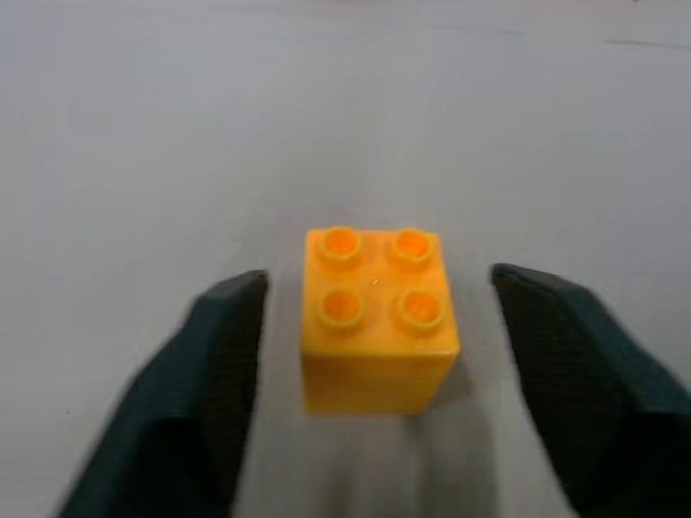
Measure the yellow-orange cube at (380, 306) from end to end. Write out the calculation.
Real size ≈ 4.6 cm
Edge pixels: (379, 412), (382, 231)
Size in pixels = √((382 - 379)² + (412 - 231)²) = 181 px
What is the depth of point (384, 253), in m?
0.10
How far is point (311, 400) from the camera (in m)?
0.10
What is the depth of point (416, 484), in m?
0.10
